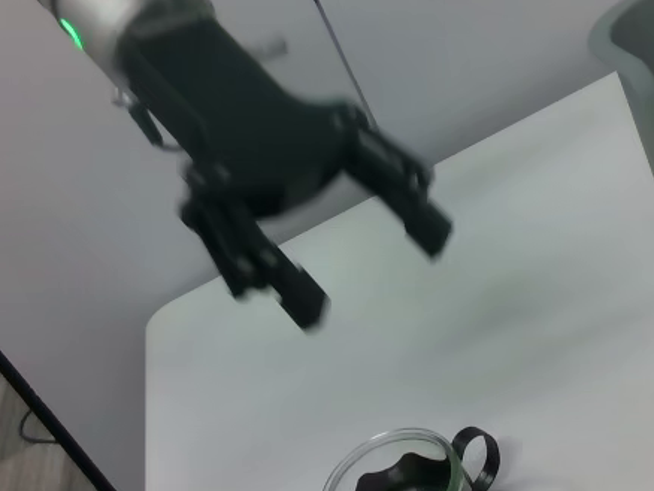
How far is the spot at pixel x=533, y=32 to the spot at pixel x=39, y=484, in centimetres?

Approximately 164.2 centimetres

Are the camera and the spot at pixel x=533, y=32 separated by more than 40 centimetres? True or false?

True

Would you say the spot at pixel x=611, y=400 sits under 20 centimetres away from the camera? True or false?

False

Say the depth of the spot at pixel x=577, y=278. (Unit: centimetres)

Approximately 58.5 centimetres

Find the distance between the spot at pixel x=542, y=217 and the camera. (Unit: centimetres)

Approximately 65.9 centimetres

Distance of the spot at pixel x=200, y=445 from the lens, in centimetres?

Approximately 62.3 centimetres

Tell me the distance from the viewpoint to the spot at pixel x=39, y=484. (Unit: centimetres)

Approximately 203.1 centimetres

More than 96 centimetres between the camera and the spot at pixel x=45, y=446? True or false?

True

